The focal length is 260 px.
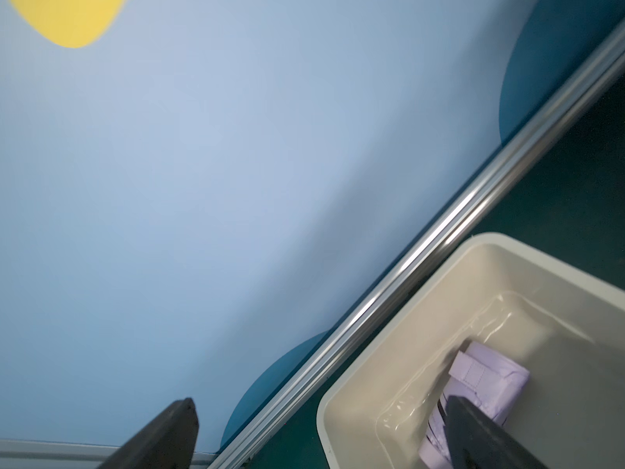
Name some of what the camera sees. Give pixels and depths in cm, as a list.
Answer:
- lilac folded umbrella (484, 376): 27.6 cm
- aluminium rail (415, 259): 38.4 cm

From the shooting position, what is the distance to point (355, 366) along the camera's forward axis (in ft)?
0.931

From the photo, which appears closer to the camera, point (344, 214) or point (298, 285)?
point (344, 214)

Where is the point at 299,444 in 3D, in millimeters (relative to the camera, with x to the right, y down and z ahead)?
(-22, 357, 456)

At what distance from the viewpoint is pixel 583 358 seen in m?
0.259

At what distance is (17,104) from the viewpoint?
0.657ft

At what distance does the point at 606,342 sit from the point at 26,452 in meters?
0.663

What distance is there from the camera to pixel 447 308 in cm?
27.6

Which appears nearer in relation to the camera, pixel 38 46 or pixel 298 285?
pixel 38 46

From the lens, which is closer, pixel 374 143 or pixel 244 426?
pixel 374 143

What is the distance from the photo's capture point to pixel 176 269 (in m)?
0.296

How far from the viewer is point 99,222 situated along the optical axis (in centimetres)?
25.1

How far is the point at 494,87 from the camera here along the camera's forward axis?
313 millimetres

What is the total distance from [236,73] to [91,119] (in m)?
0.118

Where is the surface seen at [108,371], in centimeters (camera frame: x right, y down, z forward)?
(-25.7, 16.1, 32.9)

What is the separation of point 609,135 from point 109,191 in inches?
23.67

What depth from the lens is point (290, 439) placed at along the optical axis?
1.555 ft

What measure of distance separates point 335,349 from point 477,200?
0.961 feet
